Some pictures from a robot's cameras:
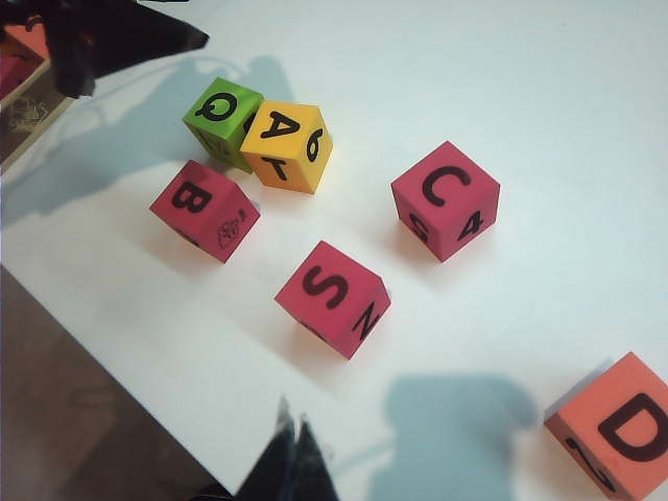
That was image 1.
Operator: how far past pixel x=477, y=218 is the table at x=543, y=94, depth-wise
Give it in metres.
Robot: 0.064 metres, approximately.
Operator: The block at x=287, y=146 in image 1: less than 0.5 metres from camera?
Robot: yep
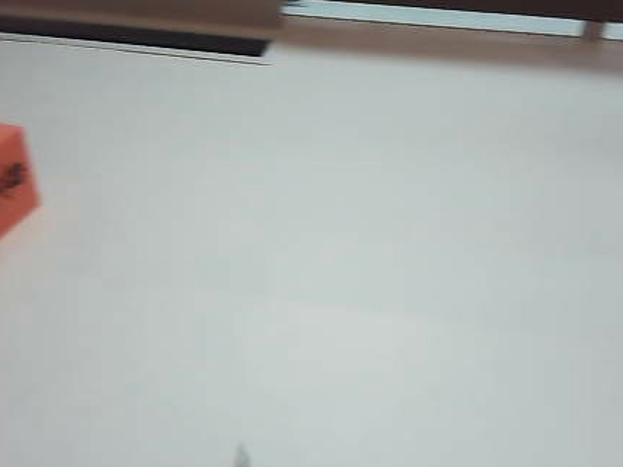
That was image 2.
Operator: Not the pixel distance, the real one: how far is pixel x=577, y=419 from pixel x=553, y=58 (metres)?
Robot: Looks like 0.457 metres.
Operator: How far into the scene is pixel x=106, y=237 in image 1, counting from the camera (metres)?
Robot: It's roughly 0.427 metres from the lens.
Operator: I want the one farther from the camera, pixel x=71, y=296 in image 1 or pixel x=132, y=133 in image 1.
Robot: My answer is pixel x=132, y=133 in image 1.
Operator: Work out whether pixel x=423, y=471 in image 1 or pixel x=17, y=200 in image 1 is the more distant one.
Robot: Pixel x=17, y=200 in image 1 is further away.
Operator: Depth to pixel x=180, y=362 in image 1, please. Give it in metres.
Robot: Roughly 0.358 metres.
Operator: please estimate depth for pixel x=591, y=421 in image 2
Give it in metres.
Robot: Roughly 0.274 metres from the viewpoint.
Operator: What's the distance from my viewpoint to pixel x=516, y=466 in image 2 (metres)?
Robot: It's about 0.254 metres away.
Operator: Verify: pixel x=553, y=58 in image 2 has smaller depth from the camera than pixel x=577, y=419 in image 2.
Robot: nope
